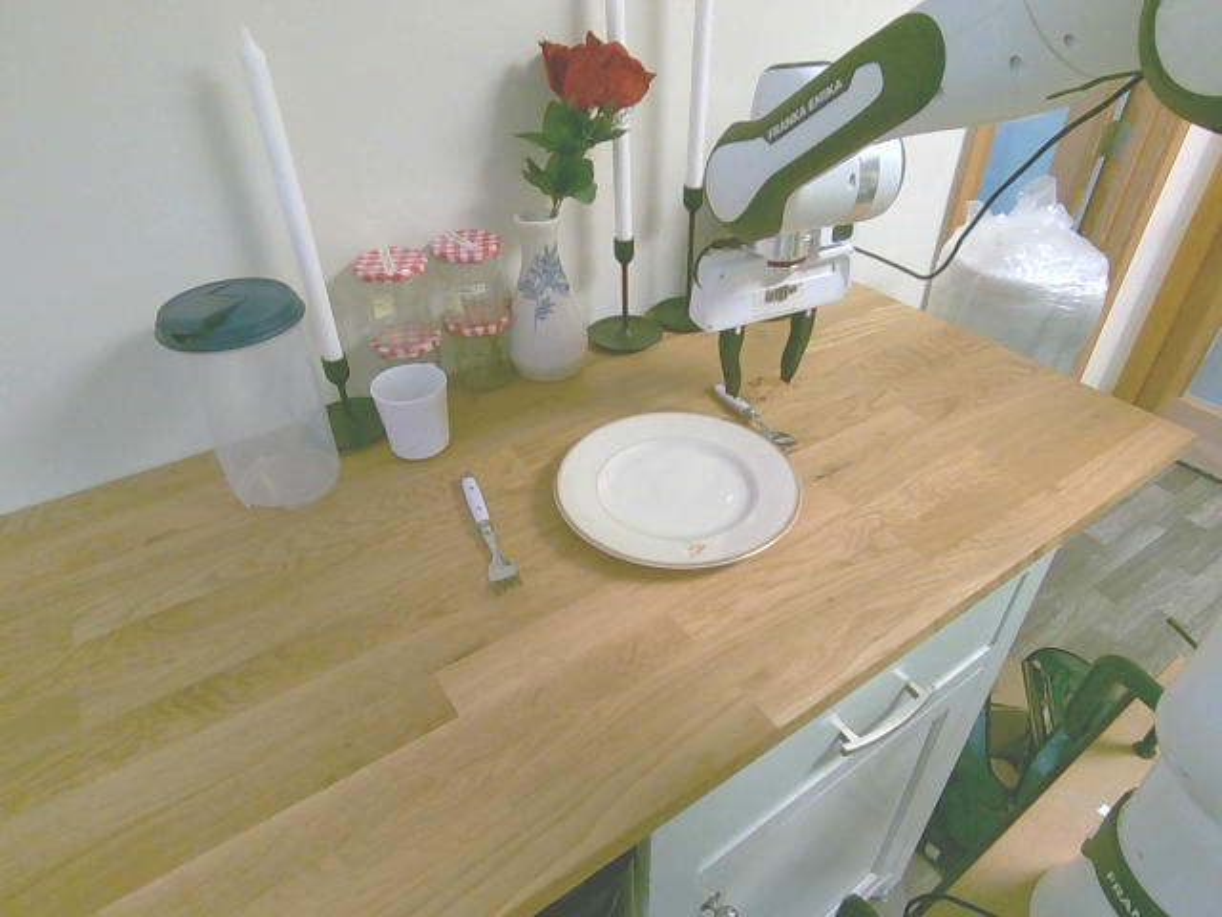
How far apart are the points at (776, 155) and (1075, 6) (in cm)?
21.9
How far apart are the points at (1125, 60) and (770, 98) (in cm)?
33.2
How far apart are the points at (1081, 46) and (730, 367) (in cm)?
47.3
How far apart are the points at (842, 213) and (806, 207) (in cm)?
4.5
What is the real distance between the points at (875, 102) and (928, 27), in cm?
5.0
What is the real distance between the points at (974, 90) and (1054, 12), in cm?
6.0
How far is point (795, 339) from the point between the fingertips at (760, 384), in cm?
6.7
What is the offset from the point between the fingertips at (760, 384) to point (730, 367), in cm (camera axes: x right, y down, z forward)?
-4.5, -1.5, -5.2
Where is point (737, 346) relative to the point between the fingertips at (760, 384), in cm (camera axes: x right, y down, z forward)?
-3.9, -3.7, -6.4
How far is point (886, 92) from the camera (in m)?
0.491
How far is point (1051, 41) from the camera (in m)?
0.429
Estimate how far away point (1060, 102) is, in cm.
47.1
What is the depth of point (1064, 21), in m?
0.414
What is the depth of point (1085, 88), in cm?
45.3
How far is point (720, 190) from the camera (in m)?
0.643
